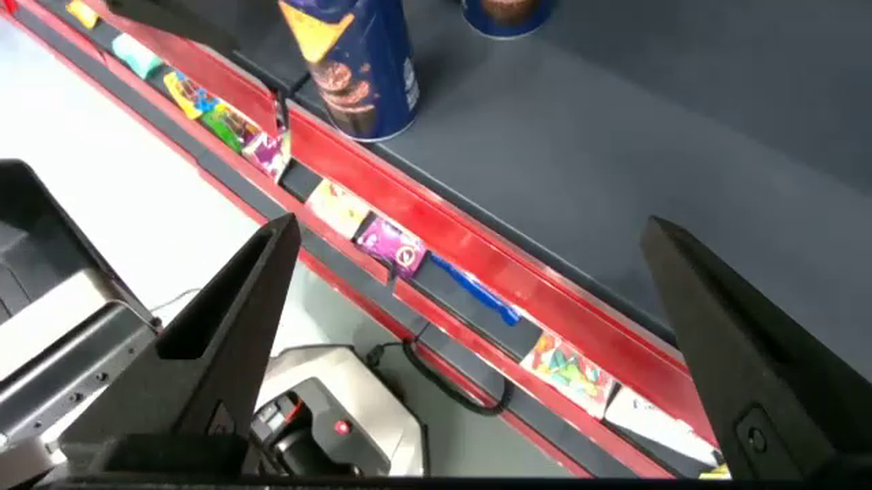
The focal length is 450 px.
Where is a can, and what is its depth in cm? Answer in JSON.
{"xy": [349, 31], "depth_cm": 21.1}
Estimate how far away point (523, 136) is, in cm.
29.3
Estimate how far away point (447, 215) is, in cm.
28.1
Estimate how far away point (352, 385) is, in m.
0.942
